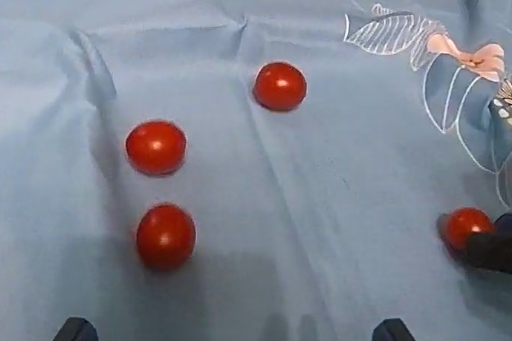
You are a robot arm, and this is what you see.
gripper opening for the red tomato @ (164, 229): 2.5 centimetres.
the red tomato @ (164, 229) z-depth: 18.7 centimetres.
